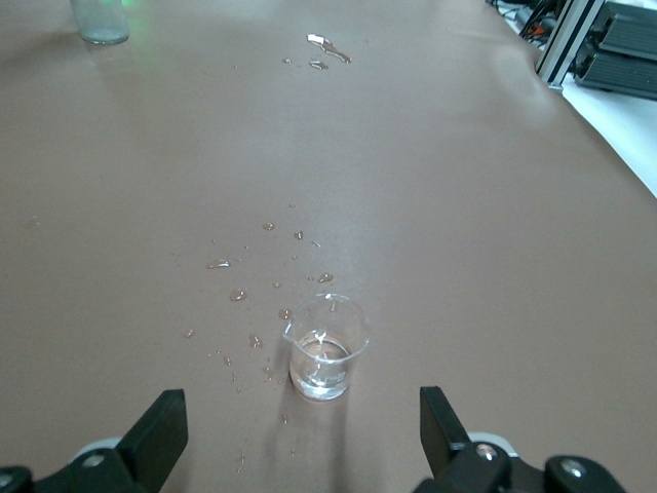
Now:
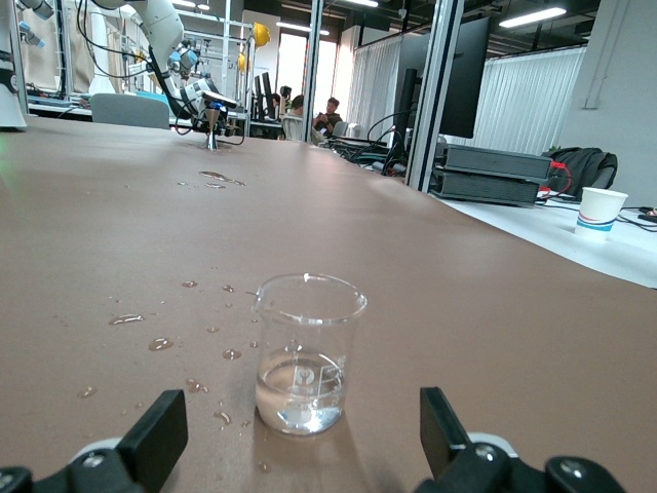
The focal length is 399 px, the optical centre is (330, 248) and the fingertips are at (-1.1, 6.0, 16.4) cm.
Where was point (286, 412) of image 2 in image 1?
[305, 384]
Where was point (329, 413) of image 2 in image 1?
[333, 390]
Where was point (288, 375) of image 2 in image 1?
[312, 355]
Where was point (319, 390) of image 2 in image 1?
[328, 375]
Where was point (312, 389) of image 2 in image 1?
[323, 373]
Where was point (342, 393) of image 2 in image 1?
[346, 378]
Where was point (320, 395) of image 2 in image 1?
[328, 378]
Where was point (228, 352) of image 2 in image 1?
[283, 311]
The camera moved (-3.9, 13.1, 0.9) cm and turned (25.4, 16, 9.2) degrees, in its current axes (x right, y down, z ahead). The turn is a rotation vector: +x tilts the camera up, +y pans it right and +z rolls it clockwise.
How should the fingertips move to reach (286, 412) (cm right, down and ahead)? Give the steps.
Match in image 1: (305, 384)
Lens distortion: small
Corrected for the turn = (305, 384) rotated by (-25.4, -16, -9.2) degrees = (208, 670)
Shift in y = 670 - 412 = 258 px
Pixels from centre = 670 - 248 = 422 px
Depth = (focal length × move down - pixels from centre × move ahead) / shift = (399 × 13.1 - 422 × 0.9) / 258 = (5226.9 - 379.8) / 258 = 4847.1 / 258 = 18.8 cm
Right of the camera = (x - centre x) × depth / focal length = (286 - 330) × 18.8 / 399 = -2.1 cm
Down from the camera = (y - centre y) × depth / focal length = (412 - 248) × 18.8 / 399 = 7.7 cm
From the fingertips = (right, down, depth) - fingertips = (-2.1, 7.7, 18.8) - (-1.1, 6.0, 16.4) = (-1.0, 1.7, 2.4) cm
Is that point where the fingertips would close? no
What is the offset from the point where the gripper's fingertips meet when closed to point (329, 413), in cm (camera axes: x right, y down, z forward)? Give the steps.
Match in image 1: (333, 390)
Lens distortion: small
Corrected for the turn = (333, 390) rotated by (-25.4, -16, -9.2) degrees = (249, 666)
Shift in y = 666 - 413 = 253 px
Pixels from centre = 666 - 248 = 418 px
Depth = (focal length × move down - pixels from centre × move ahead) / shift = (399 × 13.1 - 418 × 0.9) / 253 = (5226.9 - 376.2) / 253 = 4850.7 / 253 = 19.2 cm
Right of the camera = (x - centre x) × depth / focal length = (329 - 330) × 19.2 / 399 = 0.0 cm
Down from the camera = (y - centre y) × depth / focal length = (413 - 248) × 19.2 / 399 = 7.9 cm
From the fingertips = (right, down, depth) - fingertips = (0.0, 7.9, 19.2) - (-1.1, 6.0, 16.4) = (1.1, 1.9, 2.8) cm
Is that point where the fingertips would close? no
